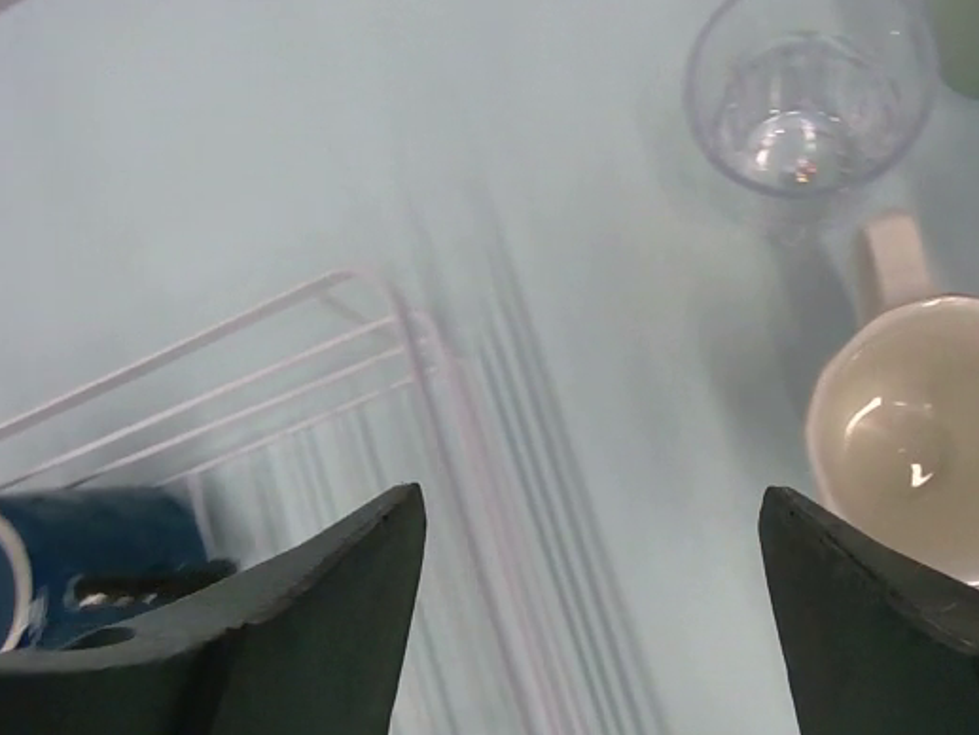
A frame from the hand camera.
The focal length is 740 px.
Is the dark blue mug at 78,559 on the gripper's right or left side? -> left
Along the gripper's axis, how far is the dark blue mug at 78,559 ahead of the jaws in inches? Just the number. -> 2.6
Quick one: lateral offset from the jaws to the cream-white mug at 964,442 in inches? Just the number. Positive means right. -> 6.0
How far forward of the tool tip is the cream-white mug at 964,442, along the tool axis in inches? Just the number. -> 4.0
